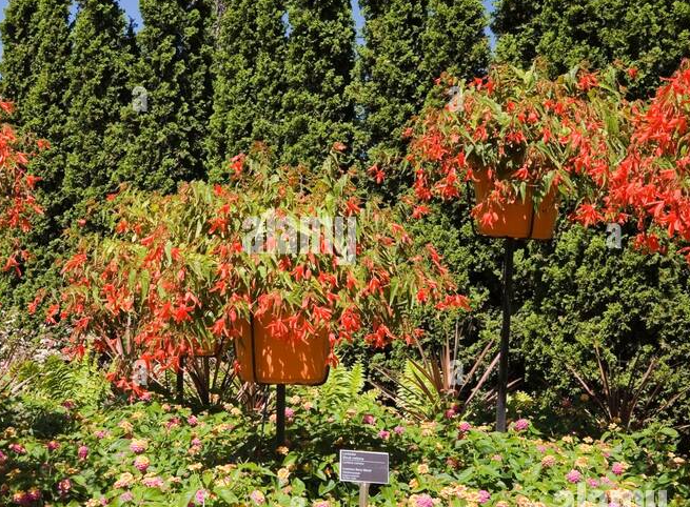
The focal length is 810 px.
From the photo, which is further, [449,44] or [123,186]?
[449,44]

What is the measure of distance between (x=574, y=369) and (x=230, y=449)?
2.81 m

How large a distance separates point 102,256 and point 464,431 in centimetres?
224

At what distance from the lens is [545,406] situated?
18.6 feet

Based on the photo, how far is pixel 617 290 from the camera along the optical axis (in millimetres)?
5741

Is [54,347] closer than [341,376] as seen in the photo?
No

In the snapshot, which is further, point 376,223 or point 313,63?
point 313,63

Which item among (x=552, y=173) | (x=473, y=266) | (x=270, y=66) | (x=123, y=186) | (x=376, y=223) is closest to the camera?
(x=376, y=223)

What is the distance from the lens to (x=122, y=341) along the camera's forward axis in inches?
223

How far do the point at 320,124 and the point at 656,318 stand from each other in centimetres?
313

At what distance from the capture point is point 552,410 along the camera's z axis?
18.3 feet

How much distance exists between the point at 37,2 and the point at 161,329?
23.2 feet

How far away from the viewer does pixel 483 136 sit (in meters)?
4.35

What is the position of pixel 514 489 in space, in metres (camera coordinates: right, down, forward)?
(0.76, 1.06, 3.65)

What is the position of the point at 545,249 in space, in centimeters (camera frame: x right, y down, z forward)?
(145, -2, 602)

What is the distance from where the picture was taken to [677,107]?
2947 mm

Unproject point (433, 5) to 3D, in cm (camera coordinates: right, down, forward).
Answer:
(70, -199, 665)

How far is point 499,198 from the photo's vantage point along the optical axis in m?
4.51

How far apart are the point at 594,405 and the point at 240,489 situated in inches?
131

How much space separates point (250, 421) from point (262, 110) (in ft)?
11.7

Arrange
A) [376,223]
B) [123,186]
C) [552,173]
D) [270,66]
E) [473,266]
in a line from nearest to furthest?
[376,223] → [552,173] → [123,186] → [473,266] → [270,66]

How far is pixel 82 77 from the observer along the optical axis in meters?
8.53

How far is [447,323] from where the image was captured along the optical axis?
6.18m
